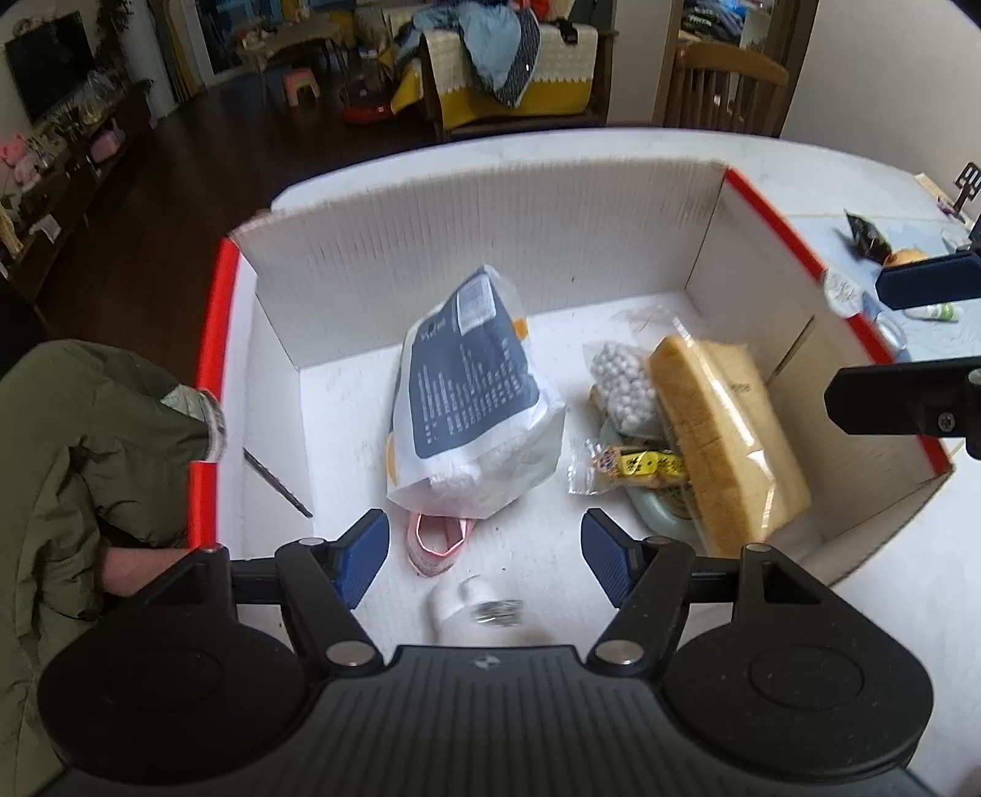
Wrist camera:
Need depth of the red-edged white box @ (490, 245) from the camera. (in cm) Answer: 23.5
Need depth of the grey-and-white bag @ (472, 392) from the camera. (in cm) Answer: 18.7
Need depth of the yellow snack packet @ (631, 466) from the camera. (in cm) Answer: 19.9
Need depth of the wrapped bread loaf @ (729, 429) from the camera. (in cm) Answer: 17.7
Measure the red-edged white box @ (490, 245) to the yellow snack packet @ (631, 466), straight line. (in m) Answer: 0.134
